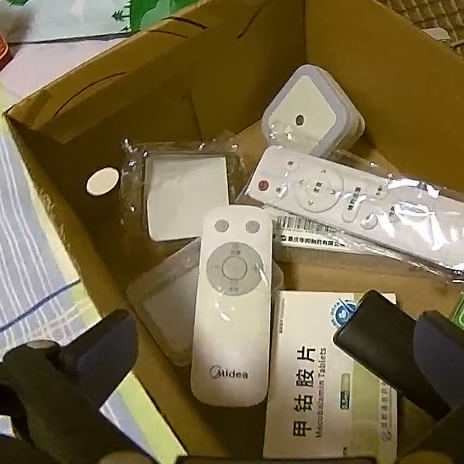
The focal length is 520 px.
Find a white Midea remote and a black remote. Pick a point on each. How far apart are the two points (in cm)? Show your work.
White Midea remote: pixel (231, 305), depth ≈ 27.3 cm
Black remote: pixel (369, 326), depth ≈ 26.6 cm
Difference across the image ≈ 7.5 cm
Depth difference = 27.3 - 26.6 = 0.7 cm
Straight-line distance = √(difference across the image² + depth difference²) = √(7.5² + 0.7²) = 7.5 cm
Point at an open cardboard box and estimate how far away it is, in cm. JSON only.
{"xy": [427, 85], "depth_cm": 28.3}
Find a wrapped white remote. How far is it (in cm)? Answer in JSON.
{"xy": [358, 202], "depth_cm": 30.4}
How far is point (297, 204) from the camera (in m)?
0.317
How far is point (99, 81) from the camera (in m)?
0.274
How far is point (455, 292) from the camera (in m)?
0.313
